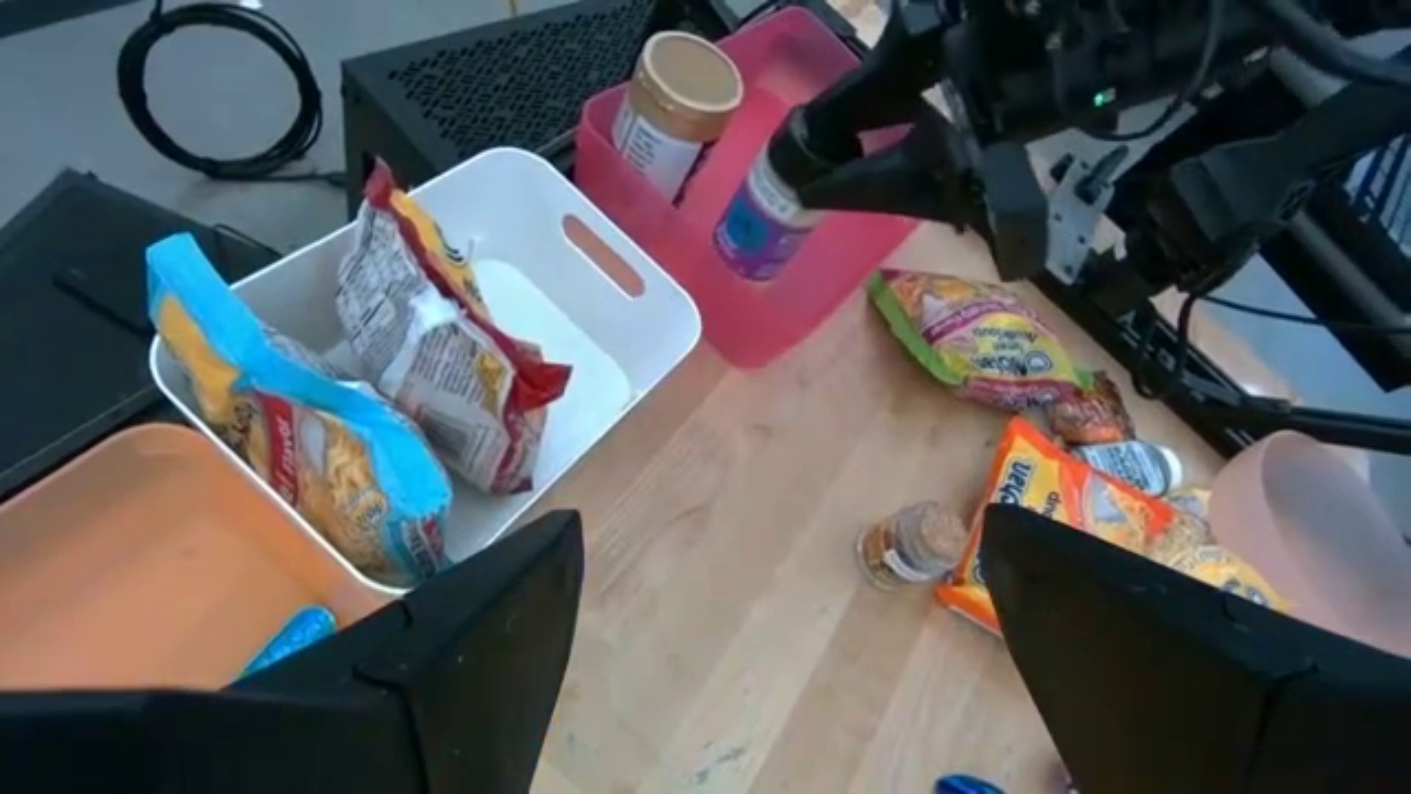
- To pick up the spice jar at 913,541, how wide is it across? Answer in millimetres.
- 43 millimetres
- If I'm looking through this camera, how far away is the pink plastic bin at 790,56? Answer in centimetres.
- 56.8 centimetres
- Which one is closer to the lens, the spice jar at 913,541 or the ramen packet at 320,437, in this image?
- the ramen packet
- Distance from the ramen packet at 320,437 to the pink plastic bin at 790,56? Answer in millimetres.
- 485 millimetres
